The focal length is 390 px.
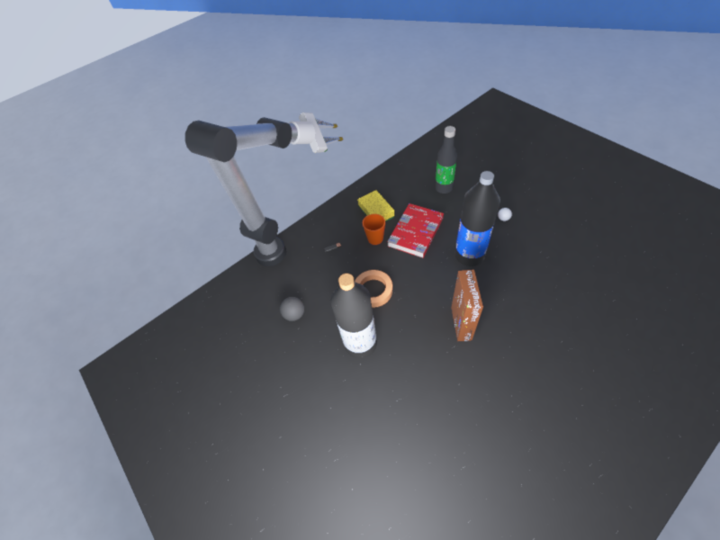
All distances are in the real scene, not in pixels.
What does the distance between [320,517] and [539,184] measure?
1.16m

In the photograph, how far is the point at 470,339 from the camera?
1.02 metres

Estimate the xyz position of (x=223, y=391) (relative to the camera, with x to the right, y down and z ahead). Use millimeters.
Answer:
(-351, 314, 1015)

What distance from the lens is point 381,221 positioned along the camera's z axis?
3.979 feet

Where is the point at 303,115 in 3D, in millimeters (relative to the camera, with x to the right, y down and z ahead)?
(-182, -500, 1279)

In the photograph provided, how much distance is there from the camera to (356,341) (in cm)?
94.3

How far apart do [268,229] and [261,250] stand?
0.10 m

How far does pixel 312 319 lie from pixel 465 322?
1.379 ft

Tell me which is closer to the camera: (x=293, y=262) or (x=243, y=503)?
(x=243, y=503)

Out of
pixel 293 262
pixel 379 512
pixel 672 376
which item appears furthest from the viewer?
pixel 293 262

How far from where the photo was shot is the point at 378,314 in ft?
3.60

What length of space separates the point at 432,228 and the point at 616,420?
67.6 cm

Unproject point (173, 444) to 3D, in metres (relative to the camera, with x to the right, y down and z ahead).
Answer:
(-0.451, 0.421, 0.954)

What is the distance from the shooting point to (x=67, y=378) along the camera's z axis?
2.12 metres

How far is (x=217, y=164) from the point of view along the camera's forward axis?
2.959 feet

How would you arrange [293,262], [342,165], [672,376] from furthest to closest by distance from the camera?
[342,165]
[293,262]
[672,376]

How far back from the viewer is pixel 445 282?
3.728 ft

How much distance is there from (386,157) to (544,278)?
1979mm

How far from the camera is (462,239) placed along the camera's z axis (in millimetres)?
1089

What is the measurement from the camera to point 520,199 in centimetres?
128.5

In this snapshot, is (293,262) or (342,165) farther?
(342,165)

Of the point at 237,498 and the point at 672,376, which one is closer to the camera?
the point at 237,498

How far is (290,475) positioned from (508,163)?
3.886 feet
